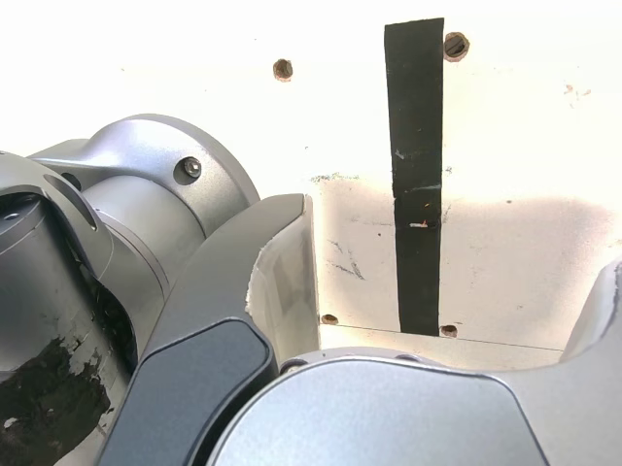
Looking through the camera, the spot at (274, 48) is about 148 millimeters away.
A string stretched from the spot at (418, 192) to the spot at (548, 243) would measure 58 millimeters.
Going straight from the spot at (80, 80) to the spot at (463, 74) covers 173 millimeters.
From where the picture was taken, the spot at (402, 201) is about 166 millimeters away.
